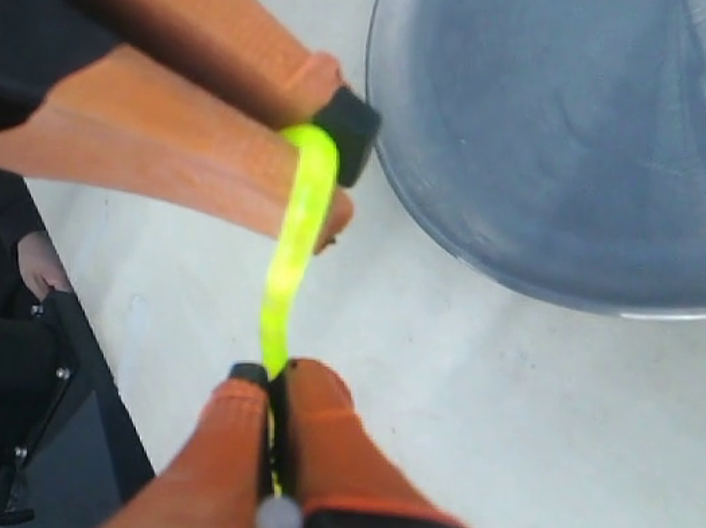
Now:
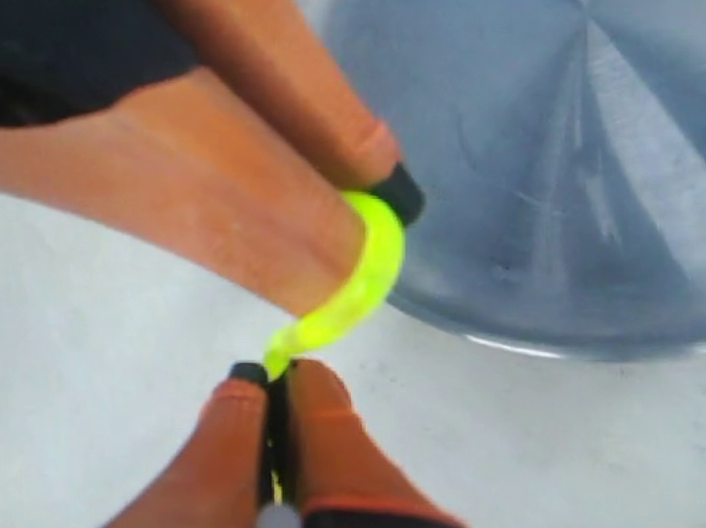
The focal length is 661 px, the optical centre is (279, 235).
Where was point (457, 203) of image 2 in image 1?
[572, 180]
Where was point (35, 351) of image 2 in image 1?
[204, 381]
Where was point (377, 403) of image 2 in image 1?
[520, 392]
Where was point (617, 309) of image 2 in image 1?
out of view
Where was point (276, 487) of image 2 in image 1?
moved
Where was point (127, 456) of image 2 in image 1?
hidden
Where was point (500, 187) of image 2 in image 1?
[614, 156]
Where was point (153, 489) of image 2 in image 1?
on the gripper
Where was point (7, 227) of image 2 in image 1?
[166, 275]
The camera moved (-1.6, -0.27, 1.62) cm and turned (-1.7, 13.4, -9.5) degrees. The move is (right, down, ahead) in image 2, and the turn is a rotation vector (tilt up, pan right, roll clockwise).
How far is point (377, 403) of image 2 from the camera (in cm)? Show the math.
Same point in image 1: (520, 392)
Lens distortion: small
Corrected for the turn = (520, 392) rotated by (1.7, -13.4, 9.5) degrees = (330, 387)
Disparity in x = 330 − 377 = -47 px
Pixels from centre = 330 − 279 = 51 px
Depth = (focal length × move right − pixels from centre × move ahead) ÷ disparity = (661 × (-1.6) − 51 × 1.62) ÷ (-47) = (-1057.6 − 82.62) ÷ (-47) = -1140.22 ÷ (-47) = 24.3 cm
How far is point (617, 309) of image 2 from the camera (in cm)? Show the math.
Same point in image 1: out of view, so can't triangulate
Estimated depth ≈ 20.8 cm
